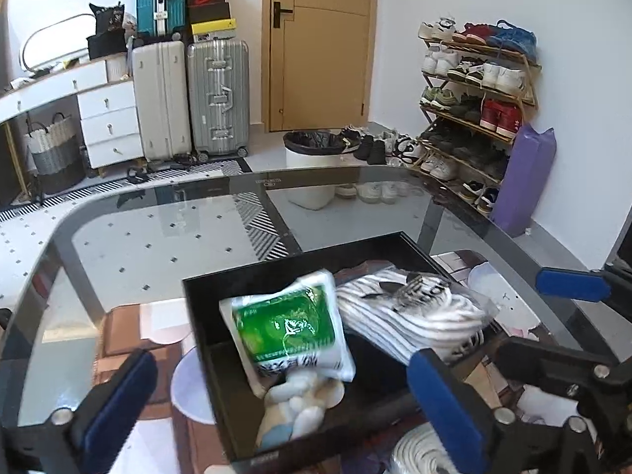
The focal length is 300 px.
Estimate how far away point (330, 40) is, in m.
1.857
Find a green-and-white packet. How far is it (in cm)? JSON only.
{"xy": [290, 324], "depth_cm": 17.1}
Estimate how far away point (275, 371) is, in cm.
17.2
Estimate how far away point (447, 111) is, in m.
1.321
